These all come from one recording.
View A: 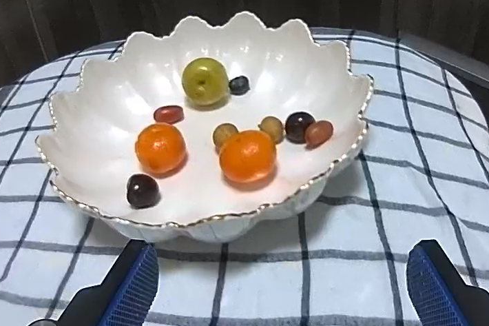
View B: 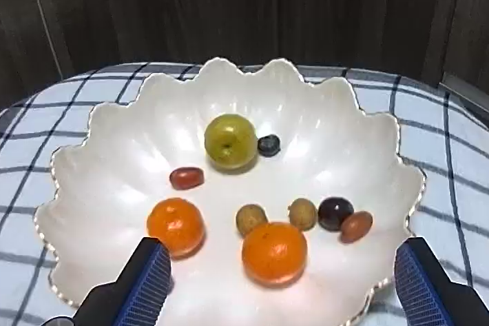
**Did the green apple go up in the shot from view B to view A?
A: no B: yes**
B: yes

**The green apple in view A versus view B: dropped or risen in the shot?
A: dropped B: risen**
B: risen

